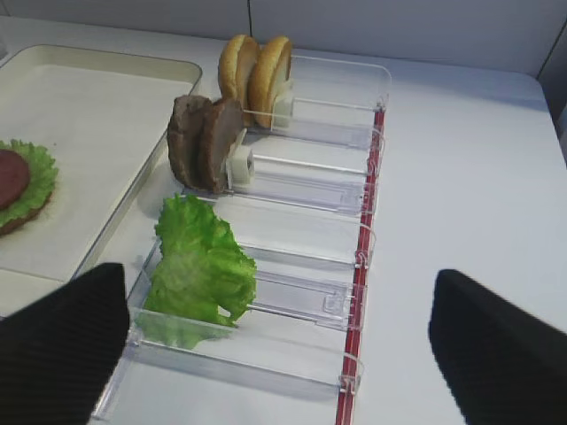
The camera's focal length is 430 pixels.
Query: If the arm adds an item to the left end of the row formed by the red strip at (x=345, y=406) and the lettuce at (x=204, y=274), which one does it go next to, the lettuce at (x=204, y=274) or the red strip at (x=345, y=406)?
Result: the lettuce
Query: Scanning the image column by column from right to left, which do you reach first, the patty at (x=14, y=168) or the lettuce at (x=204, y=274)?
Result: the lettuce
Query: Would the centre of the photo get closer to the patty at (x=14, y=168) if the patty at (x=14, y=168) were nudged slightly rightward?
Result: yes
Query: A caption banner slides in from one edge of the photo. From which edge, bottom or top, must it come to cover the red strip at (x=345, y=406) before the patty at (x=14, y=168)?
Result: bottom
